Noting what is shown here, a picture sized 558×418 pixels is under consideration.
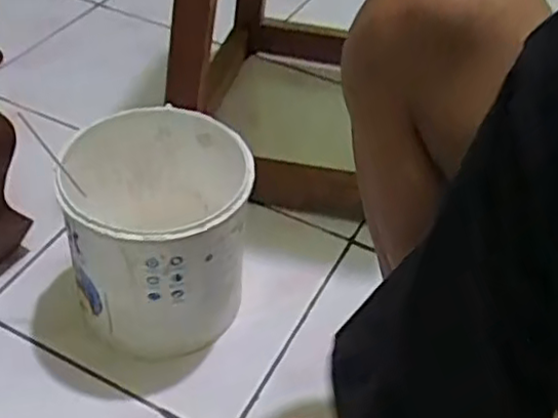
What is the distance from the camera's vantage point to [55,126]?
1038 millimetres

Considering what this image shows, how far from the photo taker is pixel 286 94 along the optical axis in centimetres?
104.4

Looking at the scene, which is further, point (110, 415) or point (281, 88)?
point (281, 88)

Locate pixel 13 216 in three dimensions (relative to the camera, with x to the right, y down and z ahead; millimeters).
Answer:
(-289, 8, 765)

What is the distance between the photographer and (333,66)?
3.817ft

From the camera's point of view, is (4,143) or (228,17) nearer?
(4,143)

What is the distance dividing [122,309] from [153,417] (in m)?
0.113

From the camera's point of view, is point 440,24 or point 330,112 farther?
point 330,112

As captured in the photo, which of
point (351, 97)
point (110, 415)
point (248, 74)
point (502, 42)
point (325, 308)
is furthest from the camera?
point (248, 74)

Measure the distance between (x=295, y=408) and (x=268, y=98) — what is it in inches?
19.22

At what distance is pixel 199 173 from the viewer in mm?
749

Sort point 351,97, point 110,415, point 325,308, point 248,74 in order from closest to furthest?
1. point 351,97
2. point 110,415
3. point 325,308
4. point 248,74

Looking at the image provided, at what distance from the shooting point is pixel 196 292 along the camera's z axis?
0.663m

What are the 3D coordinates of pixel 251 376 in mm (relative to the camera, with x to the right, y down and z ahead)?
(-27, 169, 715)

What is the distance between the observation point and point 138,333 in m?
0.672

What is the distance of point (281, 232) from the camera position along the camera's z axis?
35.15 inches

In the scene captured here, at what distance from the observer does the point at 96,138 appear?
687 mm

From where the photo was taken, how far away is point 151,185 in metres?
0.738

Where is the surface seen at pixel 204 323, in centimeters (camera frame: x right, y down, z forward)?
(-7.4, 11.3, 70.3)

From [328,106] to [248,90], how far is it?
13.3cm

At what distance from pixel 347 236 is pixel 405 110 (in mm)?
468

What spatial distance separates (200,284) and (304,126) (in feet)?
1.386

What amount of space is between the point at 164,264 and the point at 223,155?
170 millimetres
